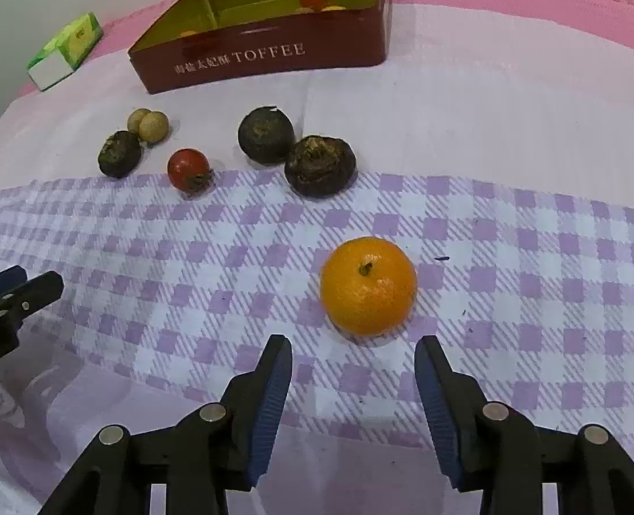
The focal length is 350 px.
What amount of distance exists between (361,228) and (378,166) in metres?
0.043

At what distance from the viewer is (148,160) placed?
0.246 meters

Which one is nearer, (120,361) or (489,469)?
(489,469)

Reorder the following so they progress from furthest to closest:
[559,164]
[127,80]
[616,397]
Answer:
[127,80], [559,164], [616,397]

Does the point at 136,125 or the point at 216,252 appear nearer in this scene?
the point at 216,252

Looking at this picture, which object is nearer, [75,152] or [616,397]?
[616,397]

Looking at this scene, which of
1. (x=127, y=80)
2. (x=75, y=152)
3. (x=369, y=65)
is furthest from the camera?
(x=127, y=80)

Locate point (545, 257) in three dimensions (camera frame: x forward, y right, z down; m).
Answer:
(0.153, 0.115, 0.000)

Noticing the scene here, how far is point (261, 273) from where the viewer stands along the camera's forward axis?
0.180 meters

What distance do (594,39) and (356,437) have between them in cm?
41.9

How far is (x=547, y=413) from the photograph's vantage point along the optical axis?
0.122m

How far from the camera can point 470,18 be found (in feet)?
0.864

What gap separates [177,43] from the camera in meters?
0.241

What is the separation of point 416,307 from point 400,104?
14.1cm

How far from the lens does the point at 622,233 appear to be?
14.7 centimetres

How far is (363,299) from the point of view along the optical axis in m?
0.134

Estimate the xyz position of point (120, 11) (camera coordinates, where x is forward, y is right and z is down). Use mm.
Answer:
(478, -392, -462)

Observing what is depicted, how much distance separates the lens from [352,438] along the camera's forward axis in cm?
13.7

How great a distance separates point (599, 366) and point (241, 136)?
0.235m

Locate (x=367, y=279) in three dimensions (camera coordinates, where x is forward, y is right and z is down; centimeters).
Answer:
(13.5, 1.9, 0.8)

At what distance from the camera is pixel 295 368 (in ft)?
0.511

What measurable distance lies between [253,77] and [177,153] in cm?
11.2

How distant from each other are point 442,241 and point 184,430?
14.3cm
